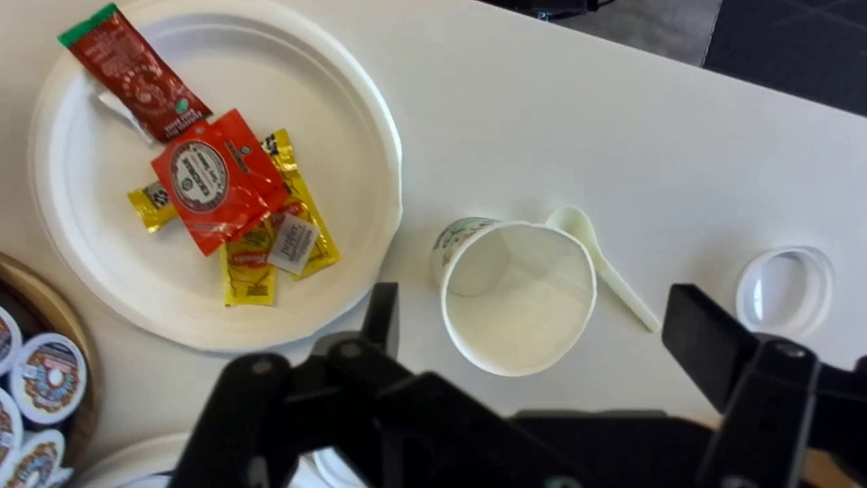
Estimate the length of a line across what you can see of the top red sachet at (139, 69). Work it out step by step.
Physical size ≈ 3.5 cm
Opposite edges: (114, 93), (156, 55)
Apparent size = √((156 - 114)² + (93 - 55)²) = 57 px
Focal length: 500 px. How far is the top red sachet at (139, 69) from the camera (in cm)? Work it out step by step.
Distance from the camera = focal length · physical size / apparent size = 500 · 3.5 / 57 = 30.7 cm
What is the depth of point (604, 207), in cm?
38.8
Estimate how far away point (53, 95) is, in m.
0.293
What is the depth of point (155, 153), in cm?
32.3
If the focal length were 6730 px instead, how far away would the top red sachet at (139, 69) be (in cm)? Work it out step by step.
Distance from the camera = focal length · physical size / apparent size = 6730 · 3.5 / 57 = 413.2 cm
